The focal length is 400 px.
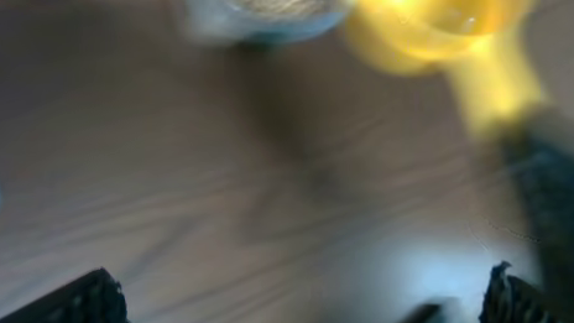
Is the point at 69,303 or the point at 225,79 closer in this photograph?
the point at 69,303

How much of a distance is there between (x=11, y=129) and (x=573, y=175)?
1.020 ft

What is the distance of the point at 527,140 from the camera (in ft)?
0.429

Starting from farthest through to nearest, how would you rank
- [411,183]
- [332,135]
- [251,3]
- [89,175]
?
[411,183]
[332,135]
[251,3]
[89,175]

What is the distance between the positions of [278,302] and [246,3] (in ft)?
0.846

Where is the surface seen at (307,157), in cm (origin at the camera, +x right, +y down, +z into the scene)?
(2.1, -0.4, 41.1)

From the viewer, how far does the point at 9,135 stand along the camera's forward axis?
0.882 ft

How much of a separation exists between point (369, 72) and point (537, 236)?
388 mm

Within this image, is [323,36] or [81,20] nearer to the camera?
[81,20]

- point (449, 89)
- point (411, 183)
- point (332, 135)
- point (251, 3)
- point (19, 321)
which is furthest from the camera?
point (449, 89)

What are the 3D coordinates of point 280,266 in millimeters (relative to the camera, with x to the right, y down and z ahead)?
(-6, 96, 369)

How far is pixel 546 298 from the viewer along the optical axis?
78mm

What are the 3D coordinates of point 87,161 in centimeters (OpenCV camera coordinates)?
(-14.2, 0.0, 29.3)

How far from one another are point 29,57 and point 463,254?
52.9cm

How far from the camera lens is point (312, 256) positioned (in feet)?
1.289

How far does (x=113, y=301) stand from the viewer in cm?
9.7

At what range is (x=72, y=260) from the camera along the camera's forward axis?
0.909ft

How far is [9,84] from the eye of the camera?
274 millimetres

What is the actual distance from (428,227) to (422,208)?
25 millimetres

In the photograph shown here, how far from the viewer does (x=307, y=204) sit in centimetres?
40.0

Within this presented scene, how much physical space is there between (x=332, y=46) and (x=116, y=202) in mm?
290

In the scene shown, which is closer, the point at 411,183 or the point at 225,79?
the point at 225,79

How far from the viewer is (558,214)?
123 mm
